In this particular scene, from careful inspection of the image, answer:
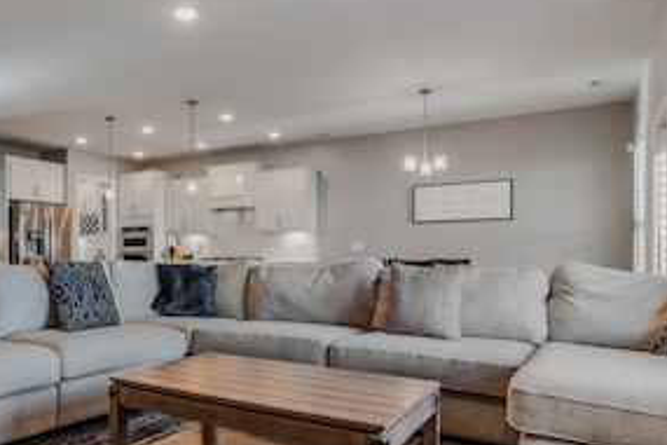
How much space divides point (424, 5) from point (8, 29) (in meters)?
2.90

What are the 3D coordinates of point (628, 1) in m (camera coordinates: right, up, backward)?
(1.81, 1.40, -4.06)

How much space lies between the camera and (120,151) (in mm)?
8259

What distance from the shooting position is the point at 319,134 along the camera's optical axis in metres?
7.84

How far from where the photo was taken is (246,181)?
815cm

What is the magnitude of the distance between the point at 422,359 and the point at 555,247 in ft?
15.4

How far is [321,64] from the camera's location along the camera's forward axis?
4.93 metres

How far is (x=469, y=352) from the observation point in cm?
300

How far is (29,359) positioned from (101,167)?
6546 mm

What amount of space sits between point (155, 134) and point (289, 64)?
321 cm

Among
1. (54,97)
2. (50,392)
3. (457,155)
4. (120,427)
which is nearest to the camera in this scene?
(120,427)

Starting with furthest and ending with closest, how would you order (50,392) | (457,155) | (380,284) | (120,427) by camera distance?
1. (457,155)
2. (380,284)
3. (50,392)
4. (120,427)

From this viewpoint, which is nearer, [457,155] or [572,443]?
[572,443]

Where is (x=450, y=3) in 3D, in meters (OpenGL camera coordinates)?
(0.69, 1.40, -3.86)

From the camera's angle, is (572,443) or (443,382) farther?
(443,382)

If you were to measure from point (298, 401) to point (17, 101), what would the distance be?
510 cm

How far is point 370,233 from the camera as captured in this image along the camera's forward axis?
7.91 m

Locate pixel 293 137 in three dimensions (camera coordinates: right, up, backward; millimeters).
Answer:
(-680, 1188, -7916)

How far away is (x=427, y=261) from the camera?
757 cm

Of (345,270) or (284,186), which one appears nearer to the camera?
(345,270)

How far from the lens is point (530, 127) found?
726cm

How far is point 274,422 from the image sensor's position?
6.06 feet

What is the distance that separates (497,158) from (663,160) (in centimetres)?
308
